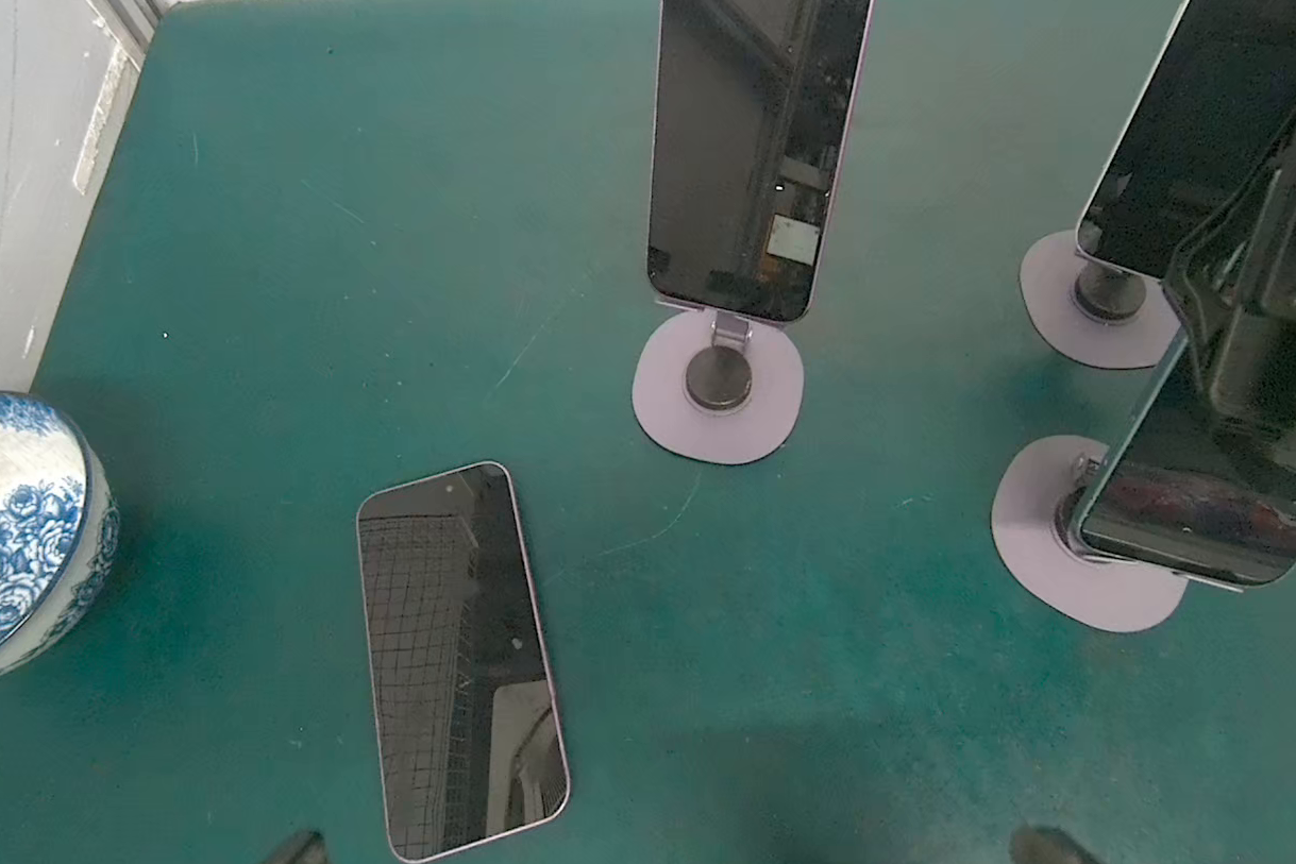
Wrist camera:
narrower than 30 millimeters, the phone at pixel (474, 776)?
no
I need the length of the phone at pixel (474, 776). [millimetres]
148 millimeters
Find the distance between the phone at pixel (474, 776) and the camera. [millimetres]
276 millimeters
